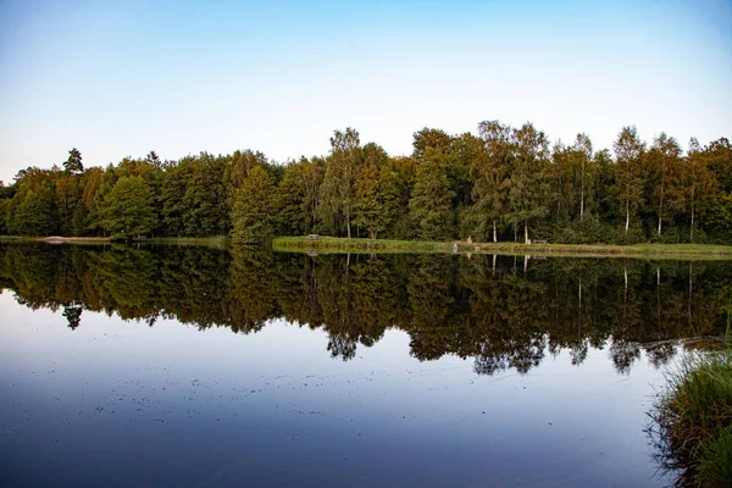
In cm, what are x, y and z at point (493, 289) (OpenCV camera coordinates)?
(609, 219, 2486)

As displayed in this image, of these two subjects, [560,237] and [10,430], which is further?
[560,237]

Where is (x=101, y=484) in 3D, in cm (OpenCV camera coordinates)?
(-325, 296, 640)

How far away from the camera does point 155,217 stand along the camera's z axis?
3063 inches

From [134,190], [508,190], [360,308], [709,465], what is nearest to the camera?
[709,465]

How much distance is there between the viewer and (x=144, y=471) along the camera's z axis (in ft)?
22.2

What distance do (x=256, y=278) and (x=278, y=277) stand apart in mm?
1394

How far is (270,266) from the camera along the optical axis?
36.5 metres

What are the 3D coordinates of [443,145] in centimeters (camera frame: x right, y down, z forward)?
(1175, -1490, 7888)

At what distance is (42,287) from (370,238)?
151 ft

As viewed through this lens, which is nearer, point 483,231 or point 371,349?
point 371,349

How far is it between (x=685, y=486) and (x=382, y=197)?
62562 mm

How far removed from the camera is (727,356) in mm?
8250

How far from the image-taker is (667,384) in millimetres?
10258

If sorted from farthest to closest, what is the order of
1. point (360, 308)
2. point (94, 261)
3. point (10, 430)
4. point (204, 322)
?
point (94, 261)
point (360, 308)
point (204, 322)
point (10, 430)

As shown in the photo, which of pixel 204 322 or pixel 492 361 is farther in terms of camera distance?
pixel 204 322

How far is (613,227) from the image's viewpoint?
6025 centimetres

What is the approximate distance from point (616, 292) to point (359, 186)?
46.4 metres

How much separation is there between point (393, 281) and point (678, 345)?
15.4m

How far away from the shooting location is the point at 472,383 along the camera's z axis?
10.8 meters

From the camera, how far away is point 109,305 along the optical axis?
19344 mm

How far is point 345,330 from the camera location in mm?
16031

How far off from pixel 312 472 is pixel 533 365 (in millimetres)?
7218
